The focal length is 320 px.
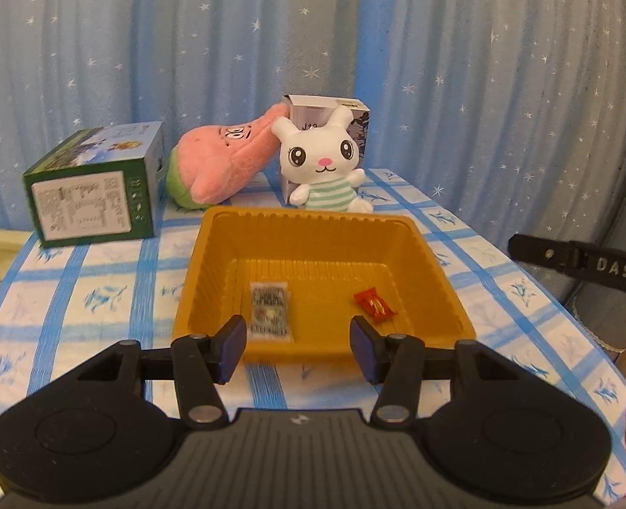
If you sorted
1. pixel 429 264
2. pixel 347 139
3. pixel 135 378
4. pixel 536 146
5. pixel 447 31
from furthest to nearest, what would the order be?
pixel 536 146, pixel 447 31, pixel 347 139, pixel 429 264, pixel 135 378

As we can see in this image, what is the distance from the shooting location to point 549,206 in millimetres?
959

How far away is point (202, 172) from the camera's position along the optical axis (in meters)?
0.45

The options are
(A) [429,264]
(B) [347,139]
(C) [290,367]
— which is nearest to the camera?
(C) [290,367]

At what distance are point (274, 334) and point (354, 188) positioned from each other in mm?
286

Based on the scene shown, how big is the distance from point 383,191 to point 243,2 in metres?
0.55

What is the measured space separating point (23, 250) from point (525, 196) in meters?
1.32

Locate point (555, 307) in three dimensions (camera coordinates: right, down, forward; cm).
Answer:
(39.3, 8.9, 40.4)

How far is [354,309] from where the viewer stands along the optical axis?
0.37 m

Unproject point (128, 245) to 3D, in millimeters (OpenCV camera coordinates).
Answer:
(-270, -12, 415)

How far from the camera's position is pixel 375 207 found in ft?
1.97

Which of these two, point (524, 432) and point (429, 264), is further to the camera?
point (429, 264)

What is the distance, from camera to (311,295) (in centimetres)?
38.0

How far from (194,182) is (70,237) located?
216 millimetres

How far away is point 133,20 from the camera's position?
1.688 feet

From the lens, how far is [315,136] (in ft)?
1.48

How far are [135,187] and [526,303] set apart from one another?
0.60 metres

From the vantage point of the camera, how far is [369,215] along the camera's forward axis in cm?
41.8

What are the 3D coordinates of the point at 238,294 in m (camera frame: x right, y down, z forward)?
(-0.087, 0.047, 0.365)

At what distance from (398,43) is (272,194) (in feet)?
1.58

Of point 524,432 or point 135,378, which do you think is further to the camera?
point 135,378

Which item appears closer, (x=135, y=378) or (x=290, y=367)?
(x=135, y=378)

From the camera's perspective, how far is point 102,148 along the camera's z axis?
0.40 m
